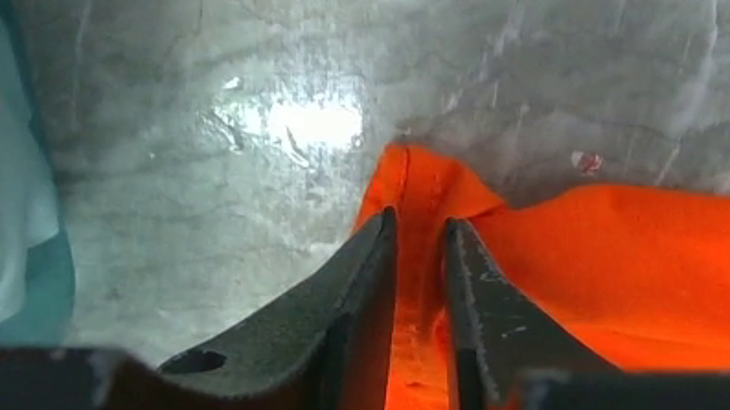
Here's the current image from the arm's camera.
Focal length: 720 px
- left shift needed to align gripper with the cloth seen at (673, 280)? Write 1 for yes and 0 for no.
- 0
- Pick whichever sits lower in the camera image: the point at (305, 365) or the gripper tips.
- the point at (305, 365)
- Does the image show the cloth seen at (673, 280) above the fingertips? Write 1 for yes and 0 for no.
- 0
